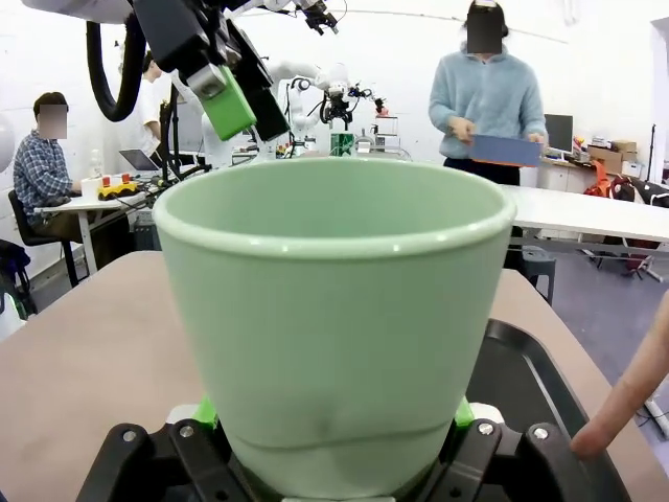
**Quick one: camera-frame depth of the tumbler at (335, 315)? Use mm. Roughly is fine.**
approx. 58 mm

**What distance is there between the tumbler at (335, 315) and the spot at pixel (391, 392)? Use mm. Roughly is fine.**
approx. 22 mm

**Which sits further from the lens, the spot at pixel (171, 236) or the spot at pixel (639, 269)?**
the spot at pixel (639, 269)

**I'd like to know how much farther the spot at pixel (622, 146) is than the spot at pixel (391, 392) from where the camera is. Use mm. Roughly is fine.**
approx. 3176 mm

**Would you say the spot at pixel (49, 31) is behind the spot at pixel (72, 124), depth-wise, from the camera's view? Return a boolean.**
false

